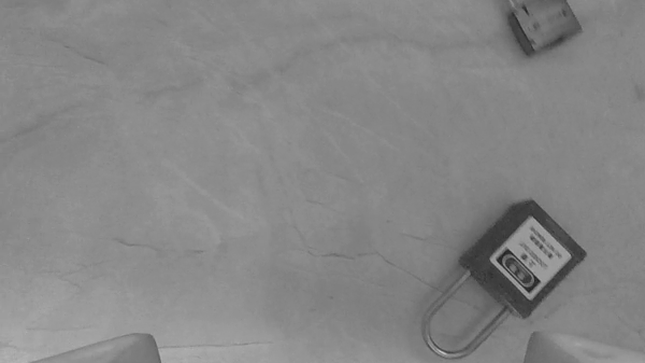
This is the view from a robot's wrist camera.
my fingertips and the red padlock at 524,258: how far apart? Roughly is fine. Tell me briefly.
My estimate: 14 centimetres.

